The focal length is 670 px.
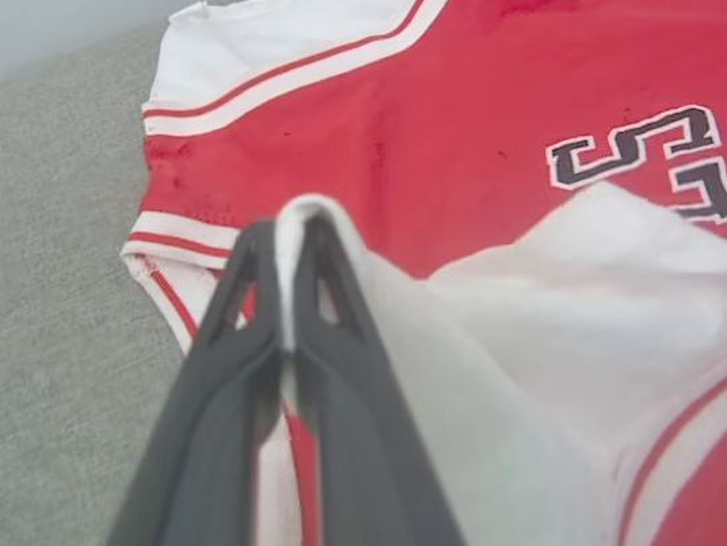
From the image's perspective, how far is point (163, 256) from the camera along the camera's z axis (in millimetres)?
251

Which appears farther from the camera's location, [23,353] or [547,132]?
[547,132]

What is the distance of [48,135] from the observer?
0.312 meters

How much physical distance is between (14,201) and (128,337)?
0.333 ft

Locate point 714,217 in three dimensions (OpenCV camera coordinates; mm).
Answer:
(124, -20, 241)

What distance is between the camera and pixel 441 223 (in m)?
0.251

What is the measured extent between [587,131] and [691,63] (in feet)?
0.210

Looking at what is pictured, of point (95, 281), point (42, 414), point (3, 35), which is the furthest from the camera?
point (3, 35)

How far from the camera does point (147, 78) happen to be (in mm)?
335

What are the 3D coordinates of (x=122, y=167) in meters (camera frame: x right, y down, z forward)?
(-0.107, -0.047, 0.288)

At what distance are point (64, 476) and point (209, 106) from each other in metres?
0.162

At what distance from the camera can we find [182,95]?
0.297m

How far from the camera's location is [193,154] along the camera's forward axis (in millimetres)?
278

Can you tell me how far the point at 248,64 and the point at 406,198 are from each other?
110 mm

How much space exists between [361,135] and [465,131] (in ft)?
0.146

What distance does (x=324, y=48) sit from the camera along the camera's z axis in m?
0.309

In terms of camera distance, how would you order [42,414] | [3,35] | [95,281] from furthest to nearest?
[3,35]
[95,281]
[42,414]

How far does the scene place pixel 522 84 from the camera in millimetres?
289

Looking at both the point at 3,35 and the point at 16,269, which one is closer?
the point at 16,269

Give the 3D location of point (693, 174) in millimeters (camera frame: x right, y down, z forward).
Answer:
(124, -37, 252)

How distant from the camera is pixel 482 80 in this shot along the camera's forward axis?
0.957 ft

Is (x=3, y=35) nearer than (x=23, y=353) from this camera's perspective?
No

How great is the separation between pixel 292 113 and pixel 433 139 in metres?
0.063
